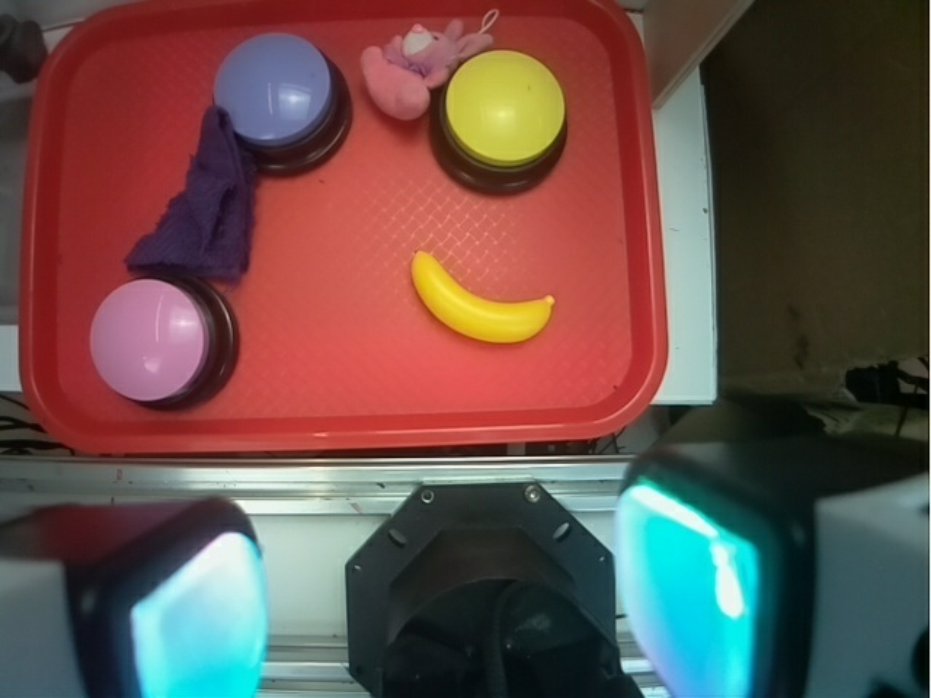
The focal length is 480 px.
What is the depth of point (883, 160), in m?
0.24
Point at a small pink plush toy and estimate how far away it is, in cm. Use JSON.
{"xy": [415, 64], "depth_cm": 27.7}
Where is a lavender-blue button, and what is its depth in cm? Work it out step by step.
Pixel: (272, 86)
Endpoints: (214, 90), (330, 90)
Span in the image = 330 - 214 = 116 px
True span ≈ 6.8 cm
Depth = focal length · true span / span in the image = 480 · 6.8 / 116 = 28.1 cm
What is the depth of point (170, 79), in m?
0.30
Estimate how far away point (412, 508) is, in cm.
26.1
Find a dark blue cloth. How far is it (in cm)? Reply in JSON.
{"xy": [201, 239], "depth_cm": 27.7}
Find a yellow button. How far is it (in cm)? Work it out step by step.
Pixel: (505, 105)
Endpoints: (445, 109), (565, 109)
Span in the image = 565 - 445 = 120 px
True span ≈ 7.0 cm
Depth = focal length · true span / span in the image = 480 · 7.0 / 120 = 28.0 cm
